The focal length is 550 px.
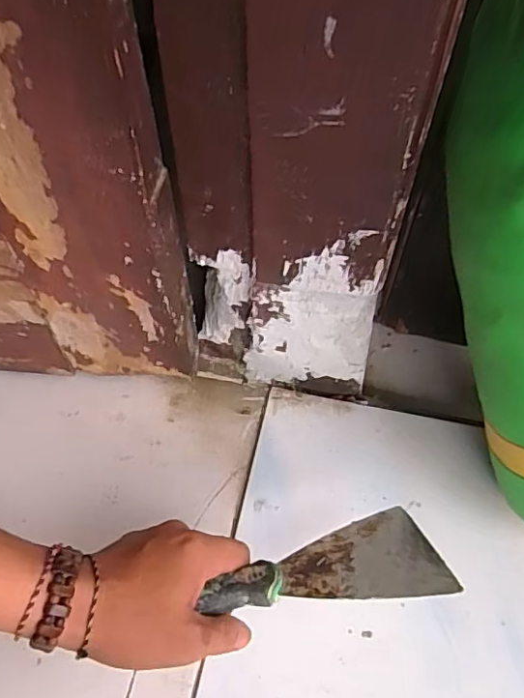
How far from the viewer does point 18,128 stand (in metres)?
0.284

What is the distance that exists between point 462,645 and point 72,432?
34.1 centimetres

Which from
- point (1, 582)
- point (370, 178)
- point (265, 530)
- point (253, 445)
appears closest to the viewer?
point (1, 582)

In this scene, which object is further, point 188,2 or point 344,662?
point 344,662

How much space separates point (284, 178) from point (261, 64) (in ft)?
0.211

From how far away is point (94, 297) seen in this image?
386 mm

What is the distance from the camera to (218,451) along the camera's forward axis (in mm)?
449

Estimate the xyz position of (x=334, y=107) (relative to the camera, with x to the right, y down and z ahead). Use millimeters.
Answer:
(36, -118, 283)

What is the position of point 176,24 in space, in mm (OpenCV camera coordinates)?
(-39, -149, 268)

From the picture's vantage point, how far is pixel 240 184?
1.107 ft

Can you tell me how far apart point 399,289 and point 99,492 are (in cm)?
32.8

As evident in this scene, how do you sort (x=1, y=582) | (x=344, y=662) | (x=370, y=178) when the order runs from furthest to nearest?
(x=344, y=662) > (x=370, y=178) > (x=1, y=582)

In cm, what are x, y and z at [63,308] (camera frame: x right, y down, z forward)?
(-14.2, -2.7, 40.0)

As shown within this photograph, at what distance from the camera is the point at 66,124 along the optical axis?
277 millimetres

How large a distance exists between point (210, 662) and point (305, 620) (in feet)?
0.231

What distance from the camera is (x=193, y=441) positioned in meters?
0.455

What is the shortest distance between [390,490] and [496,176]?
257mm

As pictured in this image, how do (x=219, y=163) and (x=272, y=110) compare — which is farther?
(x=219, y=163)

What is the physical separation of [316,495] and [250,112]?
277 mm

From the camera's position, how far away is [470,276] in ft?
0.993

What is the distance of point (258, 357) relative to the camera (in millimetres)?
471

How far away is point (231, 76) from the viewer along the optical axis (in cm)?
28.5
